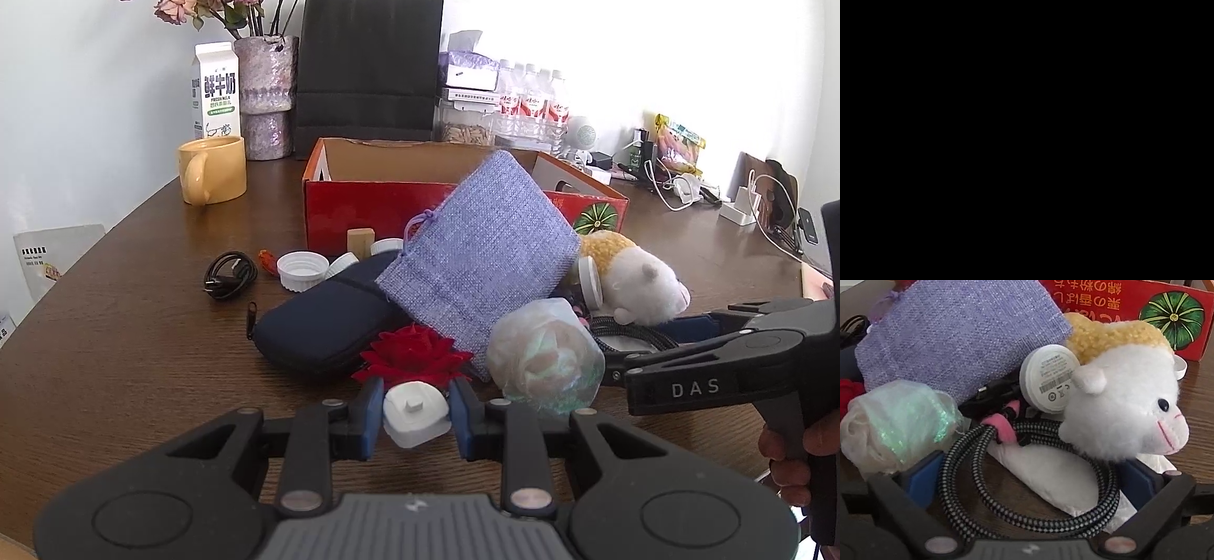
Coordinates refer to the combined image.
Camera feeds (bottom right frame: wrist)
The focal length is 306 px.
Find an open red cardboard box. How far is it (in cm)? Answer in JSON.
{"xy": [1175, 302], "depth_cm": 23.0}
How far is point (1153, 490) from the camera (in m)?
0.100
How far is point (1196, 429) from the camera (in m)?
0.192
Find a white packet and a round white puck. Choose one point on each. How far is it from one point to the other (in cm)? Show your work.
White packet: at (1052, 473), depth ≈ 15.9 cm
Round white puck: at (1052, 377), depth ≈ 17.4 cm
Offset across the image ≈ 5.2 cm
Depth offset = 17.4 - 15.9 = 1.5 cm
Straight-line distance = sqrt(offset across the image^2 + depth offset^2) = sqrt(5.2^2 + 1.5^2) = 5.4 cm
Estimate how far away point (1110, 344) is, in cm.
17.8
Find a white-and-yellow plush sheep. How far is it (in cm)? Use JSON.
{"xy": [1125, 400], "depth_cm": 13.0}
